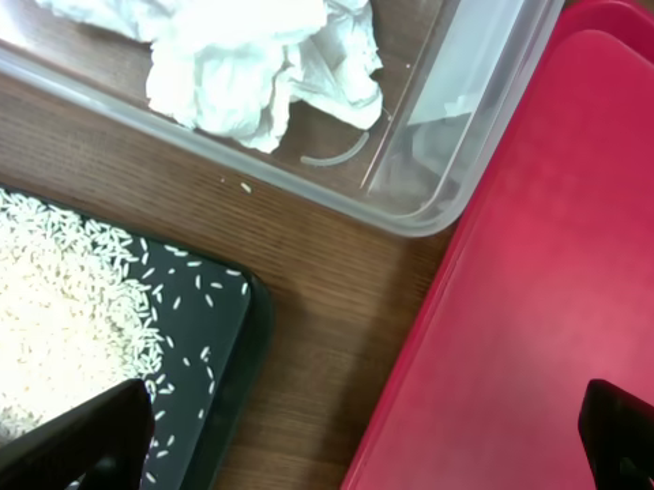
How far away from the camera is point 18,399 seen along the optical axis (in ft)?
0.722

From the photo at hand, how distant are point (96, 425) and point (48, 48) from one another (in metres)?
0.193

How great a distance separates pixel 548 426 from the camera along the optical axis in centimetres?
27.2

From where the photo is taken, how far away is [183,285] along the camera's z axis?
0.226 m

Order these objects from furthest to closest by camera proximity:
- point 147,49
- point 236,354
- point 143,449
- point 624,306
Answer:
1. point 624,306
2. point 236,354
3. point 147,49
4. point 143,449

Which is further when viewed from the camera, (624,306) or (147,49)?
(624,306)

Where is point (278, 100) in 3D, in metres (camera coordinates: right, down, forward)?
(-0.021, -0.063, 0.195)

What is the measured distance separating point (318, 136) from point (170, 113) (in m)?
0.070

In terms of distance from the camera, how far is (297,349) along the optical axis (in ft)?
0.797

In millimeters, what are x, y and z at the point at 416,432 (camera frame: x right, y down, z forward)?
(53, 111, 258)

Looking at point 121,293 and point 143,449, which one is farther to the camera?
point 121,293

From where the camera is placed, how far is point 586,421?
8.9 cm

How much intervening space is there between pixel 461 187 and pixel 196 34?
11.5 centimetres

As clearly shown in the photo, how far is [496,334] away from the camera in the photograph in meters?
0.259

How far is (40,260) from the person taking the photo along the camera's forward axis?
215 millimetres

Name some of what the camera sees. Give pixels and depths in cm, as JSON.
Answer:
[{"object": "tub", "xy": [478, 123], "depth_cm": 14.6}]

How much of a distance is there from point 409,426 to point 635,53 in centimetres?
26.5

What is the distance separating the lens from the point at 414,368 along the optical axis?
253mm
